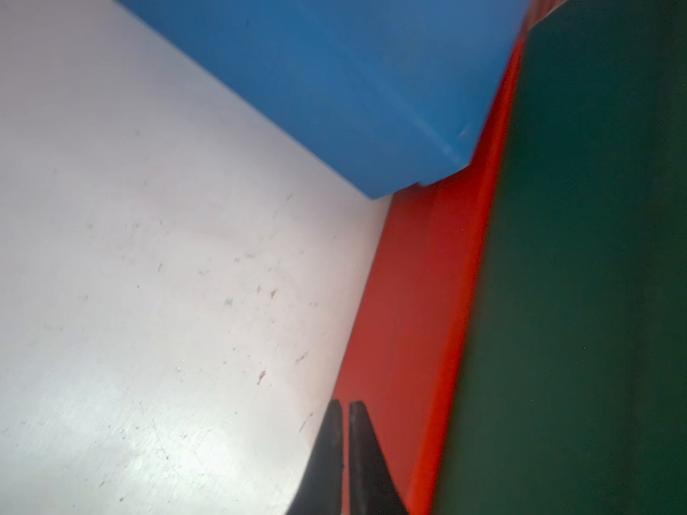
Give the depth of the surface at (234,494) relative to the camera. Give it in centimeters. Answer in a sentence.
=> From the viewpoint of this photo, the surface at (234,494) is 22.4 cm away.
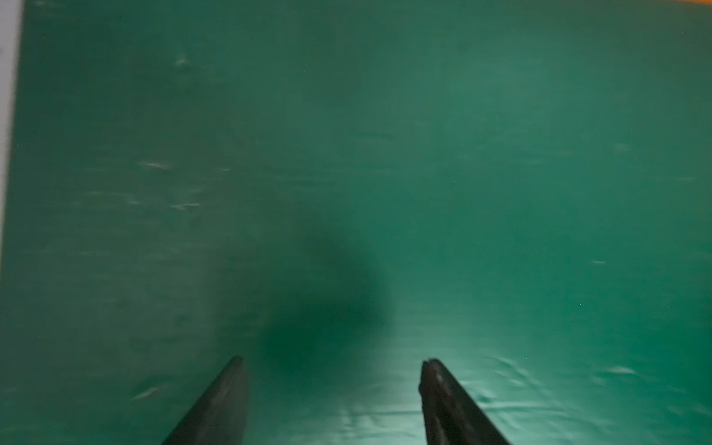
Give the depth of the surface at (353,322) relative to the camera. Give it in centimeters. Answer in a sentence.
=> From the viewpoint of this photo, the surface at (353,322) is 11.3 cm away.
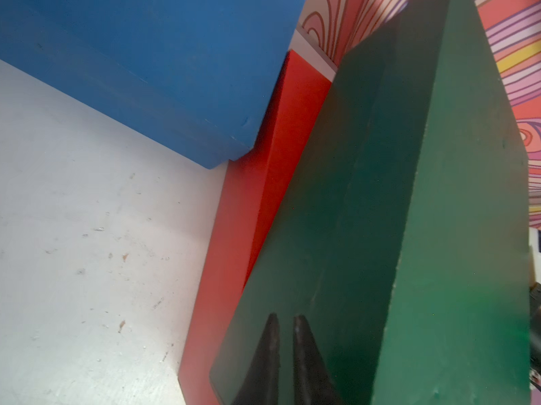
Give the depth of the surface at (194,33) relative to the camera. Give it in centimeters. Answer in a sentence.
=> From the viewpoint of this photo, the surface at (194,33) is 17.5 cm away.
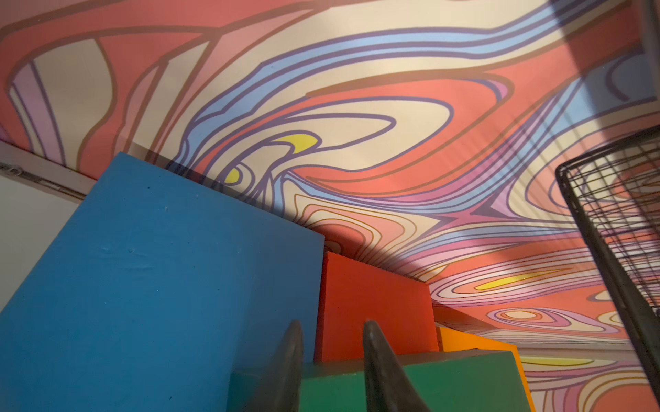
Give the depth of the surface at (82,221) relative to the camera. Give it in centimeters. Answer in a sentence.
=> From the viewpoint of this photo, the surface at (82,221) is 19.0 cm away.
